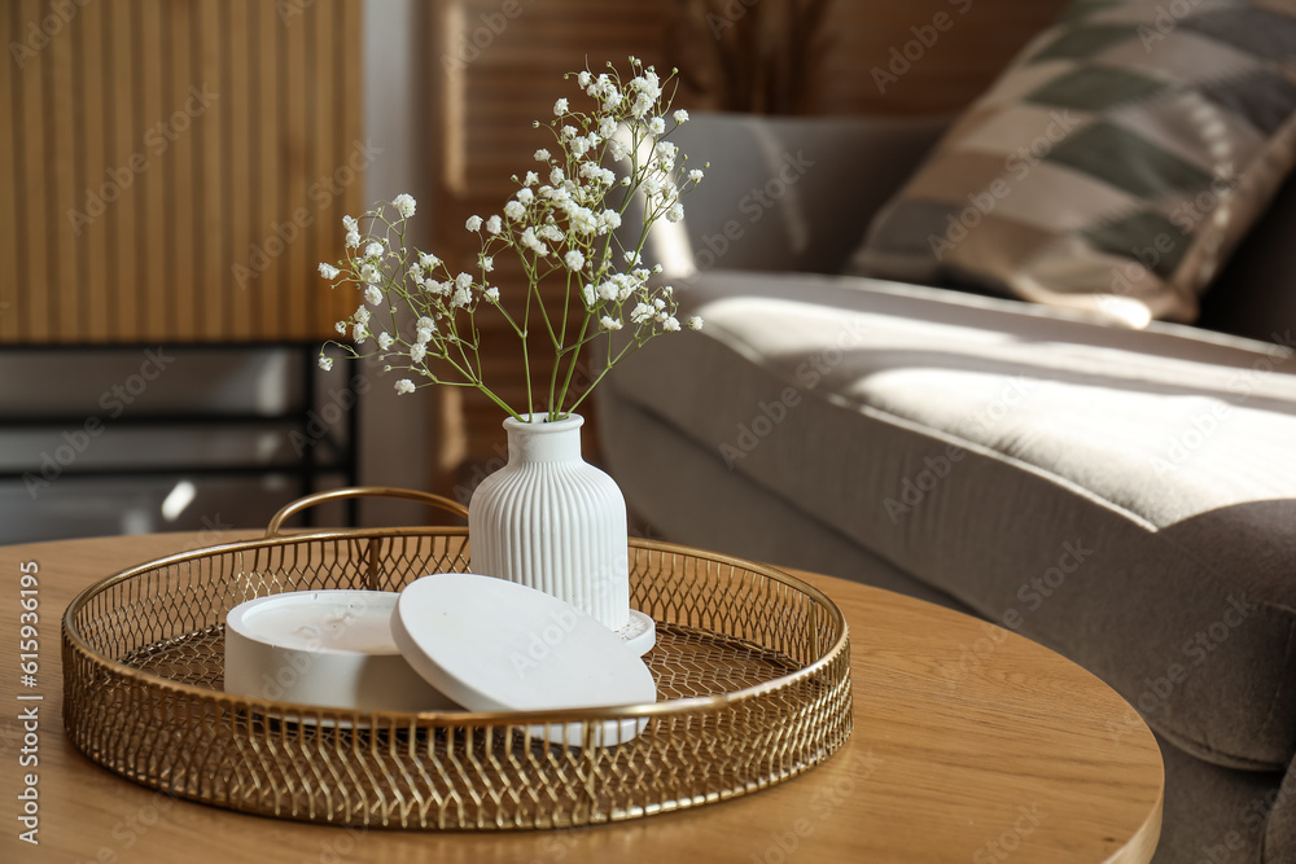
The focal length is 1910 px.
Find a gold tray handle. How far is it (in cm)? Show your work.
Pixel: (359, 494)
Endpoints: (271, 517), (465, 507)
Apparent size = √((465 - 271)² + (517 - 507)²) = 194 px
True size ≈ 11.9 cm
Distance from the camera = focal length · true size / apparent size = 1910 · 11.9 / 194 = 117.2 cm
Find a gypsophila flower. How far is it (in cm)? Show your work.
Pixel: (542, 248)
Endpoints: (322, 367), (687, 118)
Apparent size = √((687 - 322)² + (367 - 118)²) = 442 px
True size ≈ 23.5 cm
Distance from the camera = focal length · true size / apparent size = 1910 · 23.5 / 442 = 101.5 cm
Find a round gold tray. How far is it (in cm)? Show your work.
Pixel: (445, 762)
Endpoints: (69, 684), (846, 704)
Apparent size = √((846 - 69)² + (704 - 684)²) = 777 px
True size ≈ 35.9 cm
Distance from the camera = focal length · true size / apparent size = 1910 · 35.9 / 777 = 88.2 cm
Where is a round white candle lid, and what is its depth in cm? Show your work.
Pixel: (513, 648)
Endpoints: (394, 614), (656, 689)
Apparent size = √((656 - 394)² + (689 - 614)²) = 273 px
True size ≈ 12.9 cm
Distance from the camera = focal length · true size / apparent size = 1910 · 12.9 / 273 = 90.3 cm
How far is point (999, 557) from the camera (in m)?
1.375
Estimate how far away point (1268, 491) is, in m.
1.187
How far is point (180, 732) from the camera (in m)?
0.864
